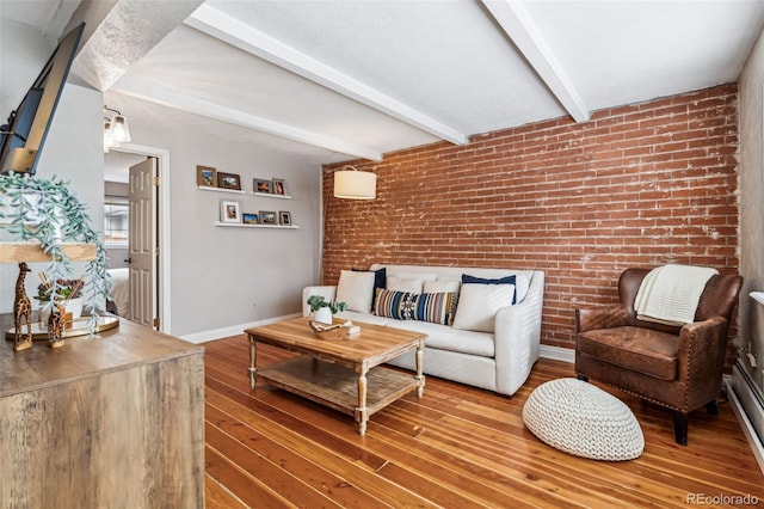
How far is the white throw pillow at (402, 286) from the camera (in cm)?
383.8
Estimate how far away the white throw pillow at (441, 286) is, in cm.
357.0
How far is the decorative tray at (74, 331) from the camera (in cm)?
118.1
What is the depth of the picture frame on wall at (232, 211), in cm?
455.1
